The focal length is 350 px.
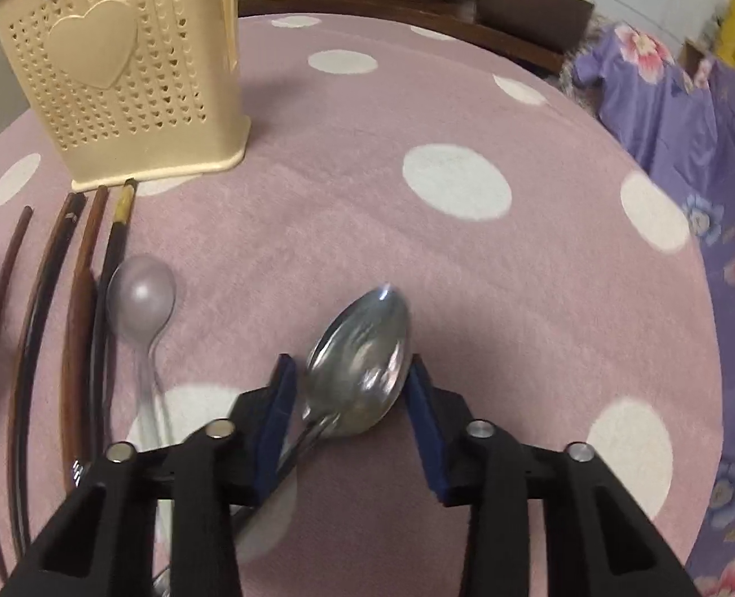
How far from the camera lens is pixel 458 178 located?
0.638ft

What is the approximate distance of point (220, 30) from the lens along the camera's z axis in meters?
0.116

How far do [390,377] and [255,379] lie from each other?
0.052m

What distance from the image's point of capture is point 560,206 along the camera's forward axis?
193 millimetres

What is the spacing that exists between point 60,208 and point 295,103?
0.190 metres

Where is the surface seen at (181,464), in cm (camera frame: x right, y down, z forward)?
(-4.0, 3.7, 6.2)

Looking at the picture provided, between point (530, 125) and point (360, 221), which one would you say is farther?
point (530, 125)

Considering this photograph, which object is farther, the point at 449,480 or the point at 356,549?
the point at 356,549

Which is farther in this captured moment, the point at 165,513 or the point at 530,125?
the point at 530,125

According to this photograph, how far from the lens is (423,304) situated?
0.486ft

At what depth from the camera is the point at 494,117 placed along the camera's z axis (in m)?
0.243

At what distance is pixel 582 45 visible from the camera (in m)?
0.430

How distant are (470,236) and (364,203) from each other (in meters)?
0.058

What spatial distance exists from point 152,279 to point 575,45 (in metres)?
0.704

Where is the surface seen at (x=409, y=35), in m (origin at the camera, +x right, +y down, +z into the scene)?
(0.059, -0.332, 0.346)

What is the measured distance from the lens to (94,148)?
146 millimetres

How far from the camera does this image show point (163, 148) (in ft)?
0.529

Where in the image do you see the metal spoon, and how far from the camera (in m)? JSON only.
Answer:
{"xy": [360, 363], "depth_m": 0.111}
